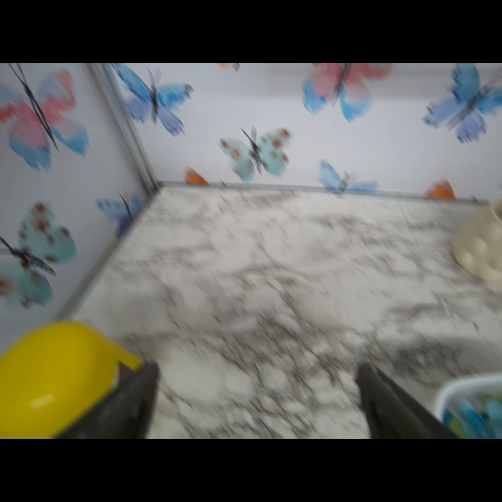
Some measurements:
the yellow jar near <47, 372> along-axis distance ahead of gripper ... 3 cm
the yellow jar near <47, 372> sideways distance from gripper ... 14 cm to the left
